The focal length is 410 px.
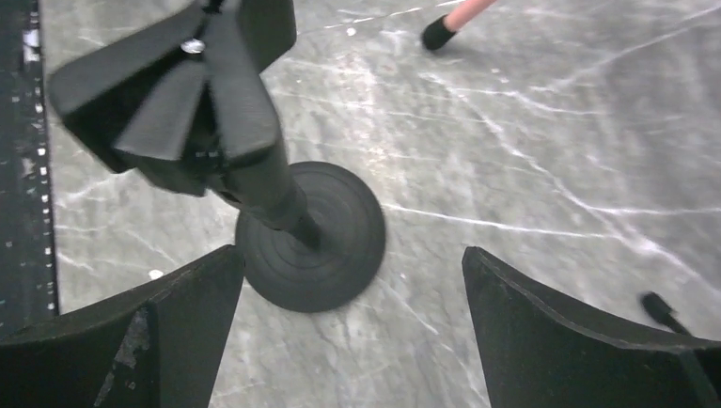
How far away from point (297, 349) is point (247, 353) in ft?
0.117

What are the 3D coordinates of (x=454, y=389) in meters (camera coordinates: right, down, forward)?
(0.065, 0.129, 0.280)

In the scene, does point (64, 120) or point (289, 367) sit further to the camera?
point (289, 367)

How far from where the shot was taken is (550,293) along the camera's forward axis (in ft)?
0.314

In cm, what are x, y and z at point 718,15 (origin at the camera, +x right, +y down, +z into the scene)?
(29.6, -15.6, 33.1)

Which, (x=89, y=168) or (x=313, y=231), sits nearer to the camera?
(x=313, y=231)

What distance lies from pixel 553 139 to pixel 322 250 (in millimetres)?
196

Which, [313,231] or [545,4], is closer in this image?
[313,231]

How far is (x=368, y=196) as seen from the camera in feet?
0.984

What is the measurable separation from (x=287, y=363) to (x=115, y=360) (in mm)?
224

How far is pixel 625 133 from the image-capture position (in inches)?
12.33

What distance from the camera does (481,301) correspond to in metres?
0.125

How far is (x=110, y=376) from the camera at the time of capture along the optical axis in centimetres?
7.7

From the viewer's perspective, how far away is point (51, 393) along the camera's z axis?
0.207 feet

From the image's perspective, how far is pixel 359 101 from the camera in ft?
1.064

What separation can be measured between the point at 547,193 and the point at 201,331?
27.0 centimetres

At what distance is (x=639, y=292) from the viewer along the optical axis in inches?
11.39
